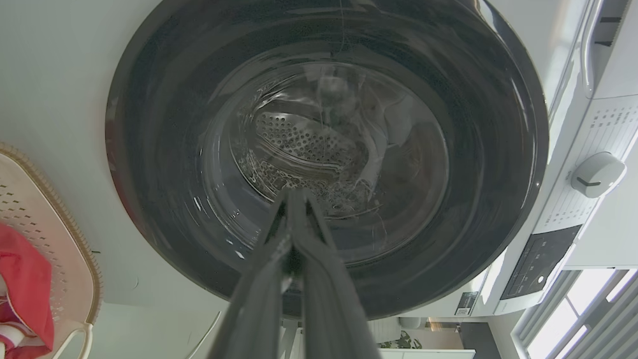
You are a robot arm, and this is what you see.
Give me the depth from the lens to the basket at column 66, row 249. 37.9 centimeters.
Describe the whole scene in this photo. A gripper points toward the round, dark-rimmed door of a white front-loading washing machine, with a perforated metal drum visible through the glass. The view is tilted, with a control panel and pale dial on the right and part of a pale basket holding red fabric on the left. A bright window and other parts of the room show near the lower right.
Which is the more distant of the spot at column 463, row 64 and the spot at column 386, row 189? The spot at column 386, row 189.
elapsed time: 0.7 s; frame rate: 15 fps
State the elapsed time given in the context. The elapsed time is 0.7 s.
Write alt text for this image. A gripper in front of a washing machine's round door, with a laundry basket at the left edge.
